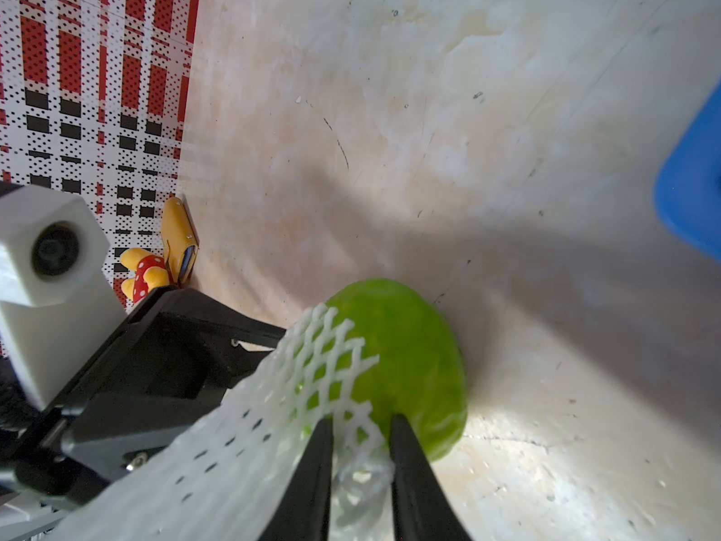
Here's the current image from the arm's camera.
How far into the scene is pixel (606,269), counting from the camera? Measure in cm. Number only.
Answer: 10.8
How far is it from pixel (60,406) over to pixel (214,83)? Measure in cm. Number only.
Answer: 36.8
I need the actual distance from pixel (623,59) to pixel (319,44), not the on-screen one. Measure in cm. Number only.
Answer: 18.8
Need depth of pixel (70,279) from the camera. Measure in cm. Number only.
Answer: 11.8
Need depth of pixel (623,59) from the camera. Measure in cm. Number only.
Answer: 10.3
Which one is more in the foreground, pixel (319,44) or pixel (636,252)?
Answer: pixel (636,252)
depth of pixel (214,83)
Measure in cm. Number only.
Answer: 37.2
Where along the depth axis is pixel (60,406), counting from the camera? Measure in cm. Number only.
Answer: 13.0
